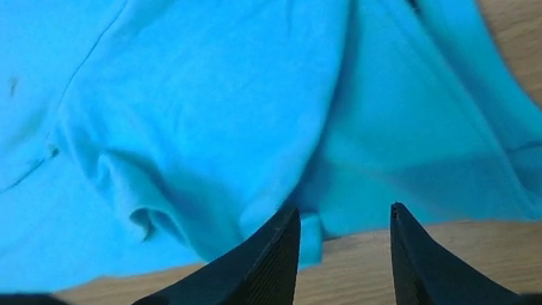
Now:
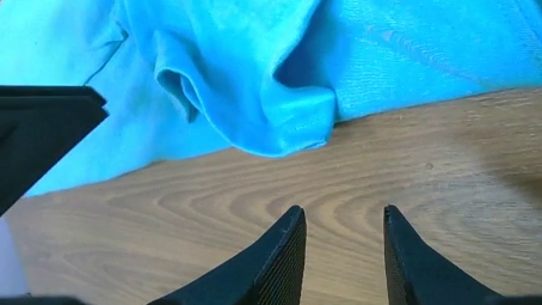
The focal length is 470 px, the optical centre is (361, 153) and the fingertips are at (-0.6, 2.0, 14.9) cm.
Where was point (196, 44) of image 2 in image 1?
[156, 168]
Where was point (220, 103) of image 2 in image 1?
[187, 223]
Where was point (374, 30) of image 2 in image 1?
[360, 167]
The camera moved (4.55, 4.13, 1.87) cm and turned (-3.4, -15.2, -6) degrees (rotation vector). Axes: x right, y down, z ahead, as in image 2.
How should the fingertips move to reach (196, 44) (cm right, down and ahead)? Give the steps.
Match in image 1: (156, 168)
Lens distortion: small
Corrected for the turn = (156, 168) rotated by (3.4, 15.2, 6) degrees = (293, 126)
Parallax in x = 293 - 196 = 97 px
Pixels from centre = 293 - 361 = -68 px
Depth = (focal length * move right - pixels from centre * move ahead) / parallax = (470 * 4.55 - (-68) * 1.87) / 97 = (2138.5 - (-127.16)) / 97 = 2265.66 / 97 = 23.4 cm
Right of the camera = (x - centre x) * depth / focal length = (196 - 361) * 23.4 / 470 = -8.2 cm
Down from the camera = (y - centre y) * depth / focal length = (44 - 153) * 23.4 / 470 = -5.4 cm
Offset = (right, down, depth) - fingertips = (-8.2, -5.4, 23.4) - (-0.6, 2.0, 14.9) = (-7.6, -7.4, 8.5) cm
Between the fingers? no
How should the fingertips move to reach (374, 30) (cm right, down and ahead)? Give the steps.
Match in image 1: (360, 167)
Lens distortion: small
Corrected for the turn = (360, 167) rotated by (3.4, 15.2, 6) degrees = (487, 146)
Parallax in y = 146 - 30 = 116 px
Pixels from centre = 146 - 153 = -7 px
Depth = (focal length * move down - pixels from centre * move ahead) / parallax = (470 * 4.13 - (-7) * 1.87) / 116 = (1941.1 - (-13.09)) / 116 = 1954.19 / 116 = 16.8 cm
Right of the camera = (x - centre x) * depth / focal length = (374 - 361) * 16.8 / 470 = 0.5 cm
Down from the camera = (y - centre y) * depth / focal length = (30 - 153) * 16.8 / 470 = -4.4 cm
Offset = (right, down, depth) - fingertips = (0.5, -4.4, 16.8) - (-0.6, 2.0, 14.9) = (1.1, -6.4, 1.9) cm
Between the fingers? no
